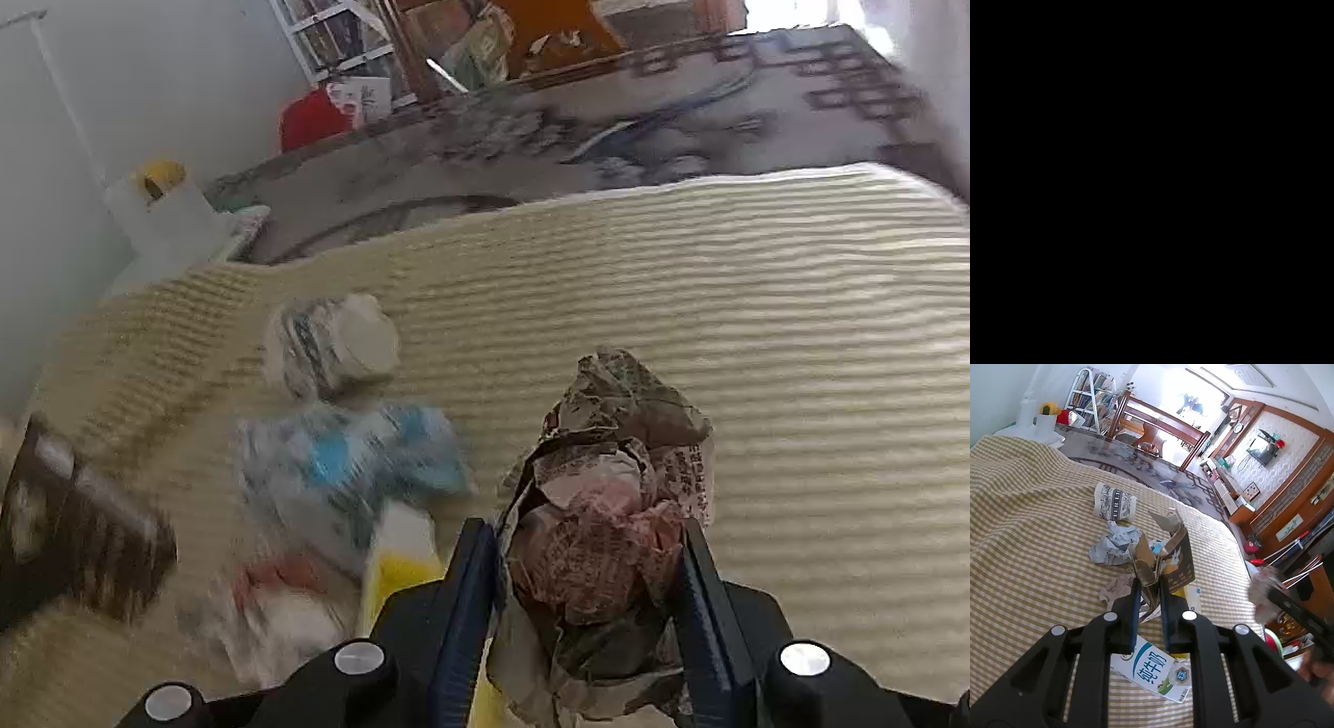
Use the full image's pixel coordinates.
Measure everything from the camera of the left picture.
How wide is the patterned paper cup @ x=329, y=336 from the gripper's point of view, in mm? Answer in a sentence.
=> The true width of the patterned paper cup @ x=329, y=336 is 63 millimetres.
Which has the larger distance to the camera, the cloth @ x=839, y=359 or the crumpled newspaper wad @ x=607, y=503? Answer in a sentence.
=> Of the cloth @ x=839, y=359 and the crumpled newspaper wad @ x=607, y=503, the more remote from the camera is the cloth.
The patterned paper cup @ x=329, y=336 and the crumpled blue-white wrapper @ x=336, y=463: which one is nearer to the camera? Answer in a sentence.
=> Checking the patterned paper cup @ x=329, y=336 against the crumpled blue-white wrapper @ x=336, y=463, the one with less depth is the crumpled blue-white wrapper.
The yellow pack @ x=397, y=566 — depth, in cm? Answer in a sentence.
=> The yellow pack @ x=397, y=566 has a depth from the camera of 23.0 centimetres.
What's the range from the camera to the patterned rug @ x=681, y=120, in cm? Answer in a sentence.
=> In camera coordinates, the patterned rug @ x=681, y=120 has a depth of 49.8 centimetres.
